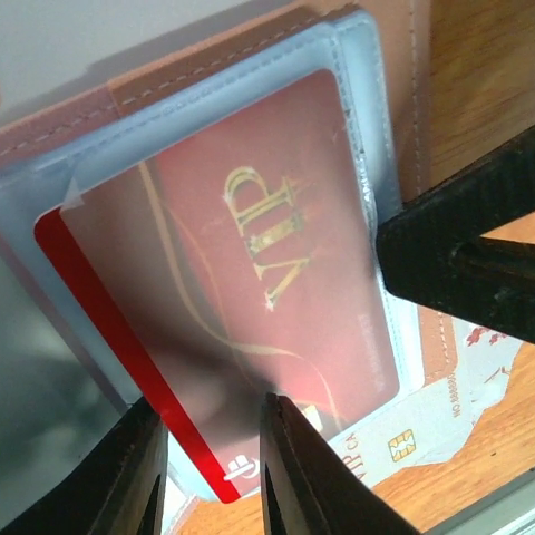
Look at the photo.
what in-plane offset gets the end effector aligned with the red VIP card in the wrist cam view
Measure in cm. A rough figure will do.
Answer: Right 0 centimeters; up 4 centimeters.
camera to the red VIP card distance pls
Measure in cm. A rough figure will do.
Answer: ~8 centimeters.
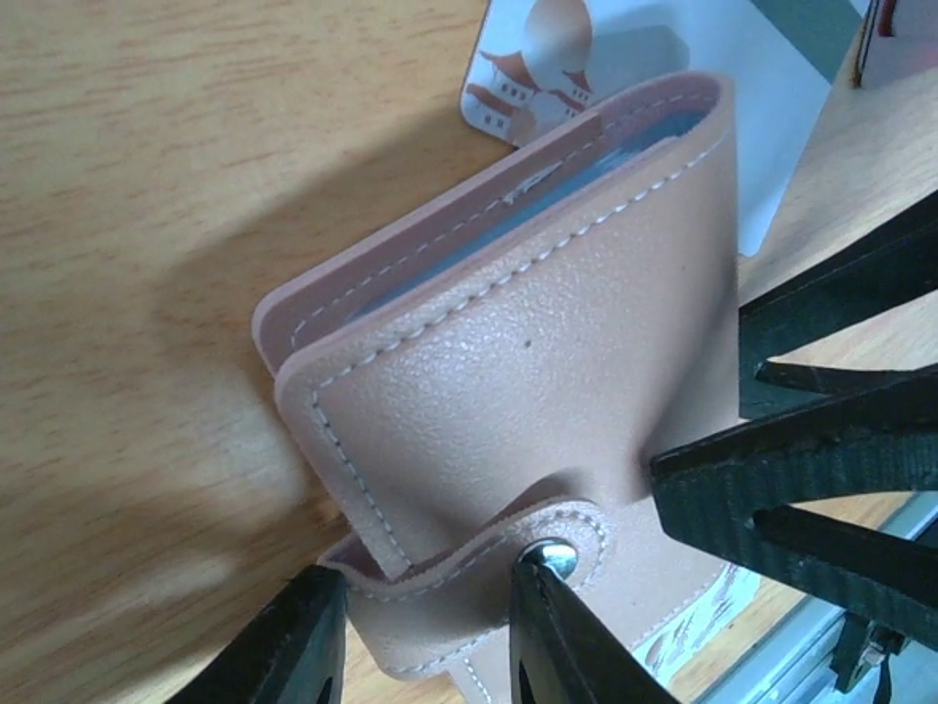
what in-plane offset gets the end effector aligned with the white VIP card seen at [550, 56] in the wrist cam view
Measure in cm. A rough figure will do.
Answer: Right 2 centimeters; up 7 centimeters.
camera to the white VIP card seen at [550, 56] distance pls
Measure in cm. A rough figure will do.
Answer: ~8 centimeters.
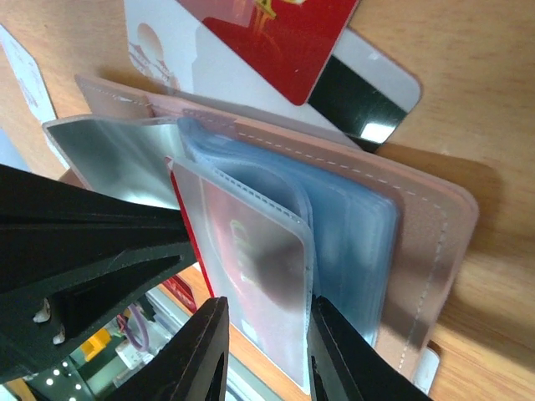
what in-plane offset gets the end effector aligned with the red credit card seen at [285, 38] in the wrist cam view
Measure in cm. A rough figure will do.
Answer: Right 0 centimeters; up 7 centimeters.
camera to the red credit card seen at [285, 38] distance pls
Measure in cm. A rough figure will do.
Answer: ~7 centimeters.
